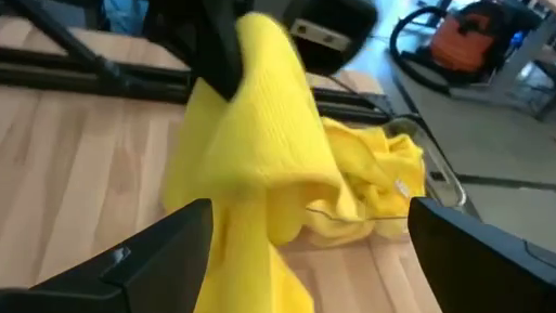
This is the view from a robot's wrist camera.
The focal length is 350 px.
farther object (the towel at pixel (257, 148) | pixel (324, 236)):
Pixel (324, 236)
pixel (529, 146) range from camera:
248.8 cm
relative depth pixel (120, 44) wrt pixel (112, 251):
59.7 cm
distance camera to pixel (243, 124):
13.3 cm
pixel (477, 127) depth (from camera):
249.4 cm
